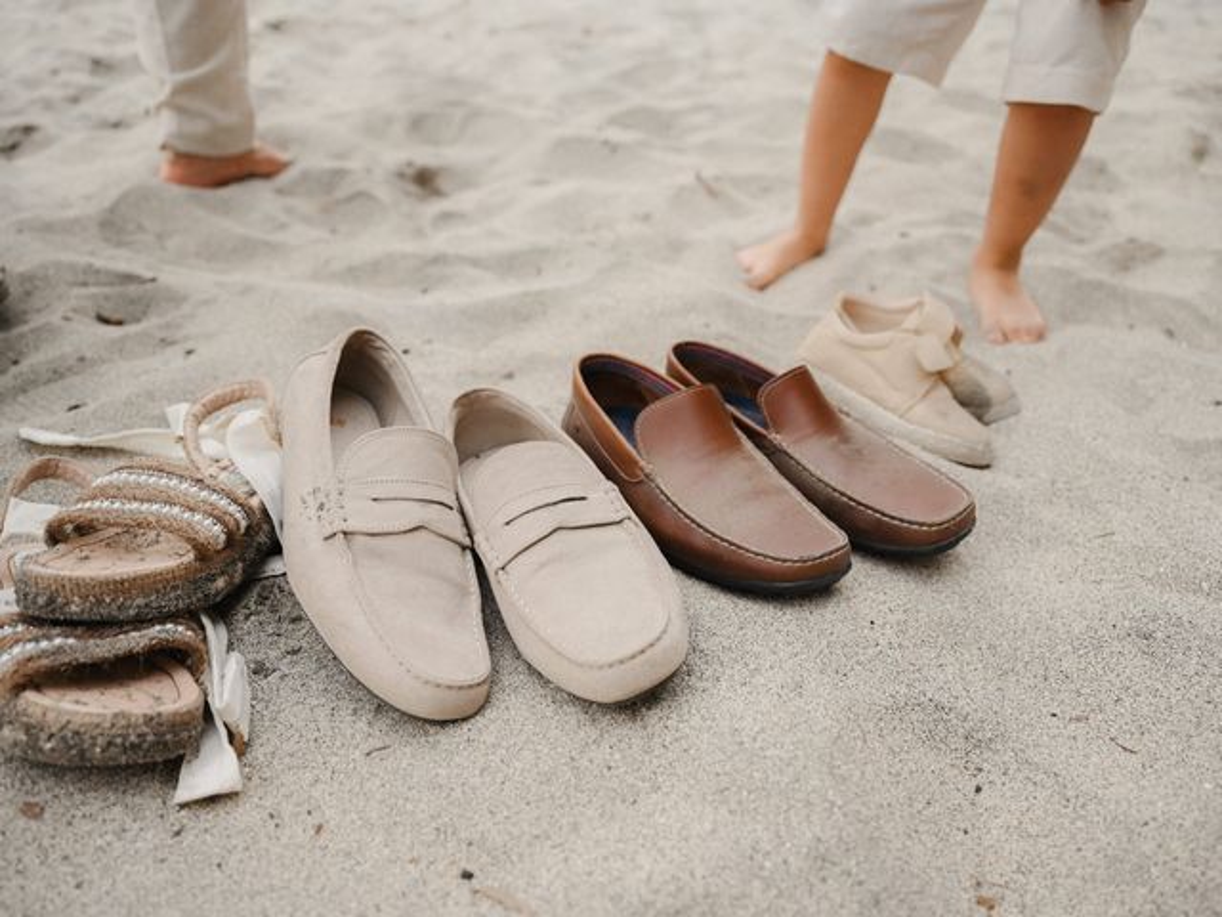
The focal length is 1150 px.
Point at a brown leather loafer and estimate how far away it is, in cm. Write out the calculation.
Location: (835, 455)
Edges: (678, 344), (957, 543)
Size in the image = √((957 − 678)² + (543 − 344)²) = 343 px
Real size ≈ 21.6 cm
Depth = focal length × real size / size in the image = 1150 × 21.6 / 343 = 72.4 cm
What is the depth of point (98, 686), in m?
0.547
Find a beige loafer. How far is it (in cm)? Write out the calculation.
Location: (380, 532)
Edges: (331, 344), (434, 719)
Size in the image = √((434 − 331)² + (719 − 344)²) = 389 px
Real size ≈ 20.8 cm
Depth = focal length × real size / size in the image = 1150 × 20.8 / 389 = 61.5 cm
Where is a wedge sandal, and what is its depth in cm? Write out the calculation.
Location: (147, 533)
Edges: (18, 602), (270, 404)
Size in the image = √((270 − 18)² + (602 − 404)²) = 320 px
Real size ≈ 16.6 cm
Depth = focal length × real size / size in the image = 1150 × 16.6 / 320 = 59.7 cm
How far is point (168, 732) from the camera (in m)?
0.533
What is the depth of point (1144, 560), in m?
0.719
